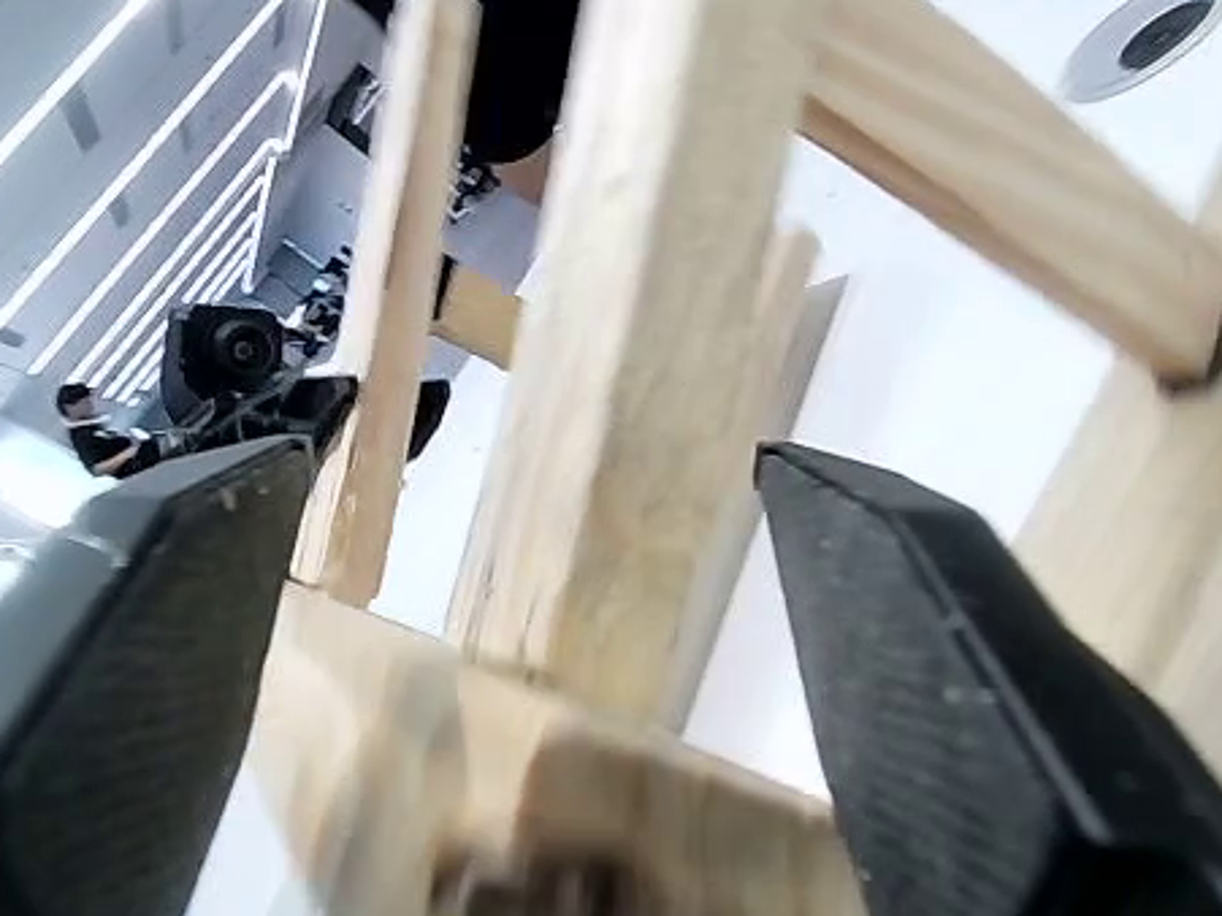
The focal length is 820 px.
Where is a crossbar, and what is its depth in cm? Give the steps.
Position in the image: (1006, 144)
Opposite edges: (965, 244), (1064, 112)
Size in pixels = sqrt((1064 - 965)^2 + (244 - 112)^2) = 165 px
Actual size: about 3.1 cm
Distance = focal length * actual size / size in pixels = 820 * 3.1 / 165 = 15.4 cm
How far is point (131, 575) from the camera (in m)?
0.064
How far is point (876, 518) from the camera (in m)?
0.071
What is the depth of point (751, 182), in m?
0.105
